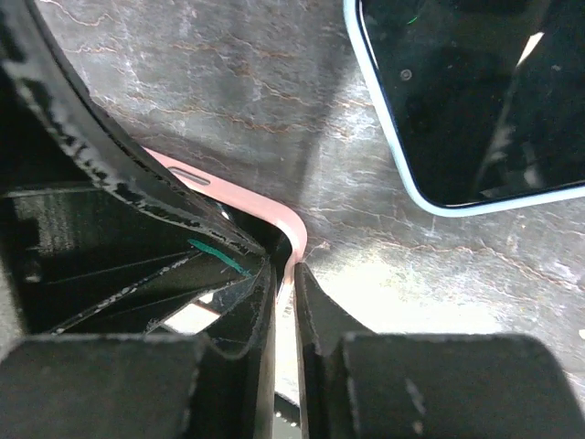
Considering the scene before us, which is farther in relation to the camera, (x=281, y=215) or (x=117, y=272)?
(x=281, y=215)

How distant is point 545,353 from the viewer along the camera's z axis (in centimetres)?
3.4

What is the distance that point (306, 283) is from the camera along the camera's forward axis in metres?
0.117

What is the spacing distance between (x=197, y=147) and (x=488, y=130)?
0.103 m

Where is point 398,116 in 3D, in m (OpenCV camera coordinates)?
(0.029, -0.028, 0.097)

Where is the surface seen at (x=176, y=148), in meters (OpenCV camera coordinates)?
(-0.047, -0.030, 0.148)

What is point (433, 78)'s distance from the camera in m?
0.089

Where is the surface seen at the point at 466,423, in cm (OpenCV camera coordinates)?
(1.5, 1.7, 3.0)

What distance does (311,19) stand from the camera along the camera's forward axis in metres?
0.103

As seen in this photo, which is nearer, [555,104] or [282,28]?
[555,104]

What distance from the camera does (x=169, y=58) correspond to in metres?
0.127

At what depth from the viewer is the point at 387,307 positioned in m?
0.151

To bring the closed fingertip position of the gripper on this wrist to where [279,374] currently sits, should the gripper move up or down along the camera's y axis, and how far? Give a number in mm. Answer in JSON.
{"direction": "down", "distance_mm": 70}

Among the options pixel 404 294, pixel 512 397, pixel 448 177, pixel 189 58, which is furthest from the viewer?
pixel 404 294

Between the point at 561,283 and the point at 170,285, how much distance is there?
0.421 ft

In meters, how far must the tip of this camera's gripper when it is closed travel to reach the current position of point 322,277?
0.030

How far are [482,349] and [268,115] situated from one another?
0.347 feet

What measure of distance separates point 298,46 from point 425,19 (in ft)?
0.129

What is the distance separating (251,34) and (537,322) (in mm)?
140

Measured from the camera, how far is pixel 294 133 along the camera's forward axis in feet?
0.408

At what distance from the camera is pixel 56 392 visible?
0.032m

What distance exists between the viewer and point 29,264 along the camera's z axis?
8.0cm

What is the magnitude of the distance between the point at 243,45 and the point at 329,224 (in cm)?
7.0

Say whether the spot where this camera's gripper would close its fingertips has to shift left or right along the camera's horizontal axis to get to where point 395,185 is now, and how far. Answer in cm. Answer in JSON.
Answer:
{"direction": "right", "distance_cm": 3.7}

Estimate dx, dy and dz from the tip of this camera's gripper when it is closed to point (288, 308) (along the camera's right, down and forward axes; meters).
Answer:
(0.001, 0.022, 0.024)

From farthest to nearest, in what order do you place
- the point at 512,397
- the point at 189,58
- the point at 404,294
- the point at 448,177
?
the point at 404,294, the point at 189,58, the point at 448,177, the point at 512,397
